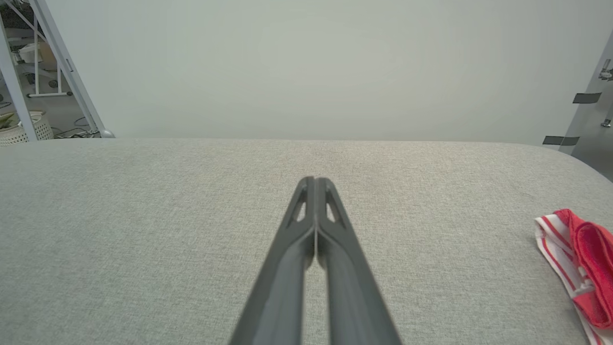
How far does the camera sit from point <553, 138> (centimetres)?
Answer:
About 56.8 centimetres.
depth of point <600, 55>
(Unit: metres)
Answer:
About 0.462 metres.
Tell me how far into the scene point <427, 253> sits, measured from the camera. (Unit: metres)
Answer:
About 0.258 metres.
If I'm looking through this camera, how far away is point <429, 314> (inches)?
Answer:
About 8.4 inches.
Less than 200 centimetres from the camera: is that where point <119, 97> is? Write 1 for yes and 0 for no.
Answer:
1
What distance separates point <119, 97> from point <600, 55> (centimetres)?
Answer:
About 106.9 centimetres.
